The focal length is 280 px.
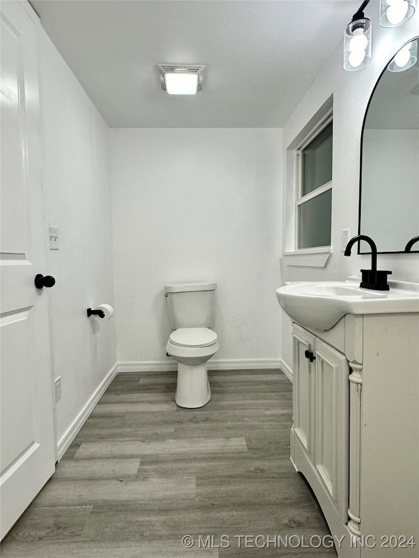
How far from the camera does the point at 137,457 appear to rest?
1.41 meters

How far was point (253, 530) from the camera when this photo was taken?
1.03 meters

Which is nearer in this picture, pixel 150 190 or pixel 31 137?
pixel 31 137

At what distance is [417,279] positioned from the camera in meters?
1.00

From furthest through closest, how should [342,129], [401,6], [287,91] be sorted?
[287,91] > [342,129] > [401,6]

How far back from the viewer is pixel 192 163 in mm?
2402

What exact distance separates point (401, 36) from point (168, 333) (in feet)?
7.46

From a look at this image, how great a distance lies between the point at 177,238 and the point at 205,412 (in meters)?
1.39

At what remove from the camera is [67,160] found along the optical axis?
1.58 meters

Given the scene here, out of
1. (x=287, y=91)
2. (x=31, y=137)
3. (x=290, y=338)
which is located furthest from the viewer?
(x=290, y=338)

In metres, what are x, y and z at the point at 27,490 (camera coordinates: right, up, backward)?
(-0.70, -0.82, -1.09)

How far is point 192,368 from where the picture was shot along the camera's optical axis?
1889mm

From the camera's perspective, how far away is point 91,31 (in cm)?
136

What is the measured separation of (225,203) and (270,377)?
1514 mm

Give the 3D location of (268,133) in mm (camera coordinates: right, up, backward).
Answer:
(505, 1245, -2406)

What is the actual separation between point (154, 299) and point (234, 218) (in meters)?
1.00

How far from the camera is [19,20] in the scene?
108 cm

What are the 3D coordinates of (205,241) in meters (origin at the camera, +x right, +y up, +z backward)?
(-0.04, 0.32, -2.46)

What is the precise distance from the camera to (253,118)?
2.22 meters

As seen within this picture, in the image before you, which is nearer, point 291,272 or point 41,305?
point 41,305

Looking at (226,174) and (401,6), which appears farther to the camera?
(226,174)

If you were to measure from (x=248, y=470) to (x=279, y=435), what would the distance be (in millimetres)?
320

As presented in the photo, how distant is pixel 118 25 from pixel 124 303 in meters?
1.84
